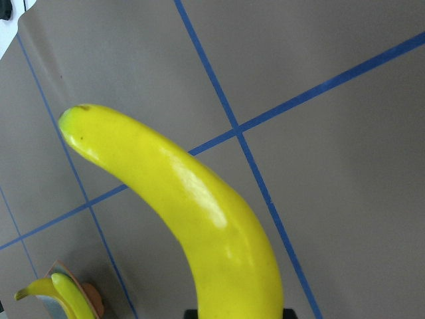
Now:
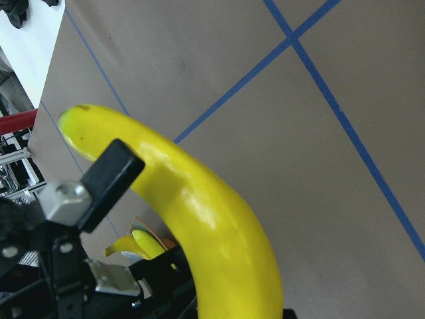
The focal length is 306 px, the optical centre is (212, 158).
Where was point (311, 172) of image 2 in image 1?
hidden
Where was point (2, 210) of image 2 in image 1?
out of view
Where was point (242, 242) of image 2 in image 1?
moved
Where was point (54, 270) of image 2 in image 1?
out of view
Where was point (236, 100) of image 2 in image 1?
hidden
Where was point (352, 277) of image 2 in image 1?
out of view
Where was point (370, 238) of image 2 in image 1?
[293, 298]
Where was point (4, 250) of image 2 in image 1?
out of view
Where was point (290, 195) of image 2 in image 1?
hidden
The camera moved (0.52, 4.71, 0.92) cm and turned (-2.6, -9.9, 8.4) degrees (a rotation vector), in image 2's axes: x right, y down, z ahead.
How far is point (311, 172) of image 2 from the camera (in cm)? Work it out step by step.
Same point in image 1: hidden, so can't triangulate
Depth by eye ~ 41.7 cm
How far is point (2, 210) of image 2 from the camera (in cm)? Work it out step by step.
Same point in image 1: out of view, so can't triangulate
Depth by eye ~ 13.0 cm
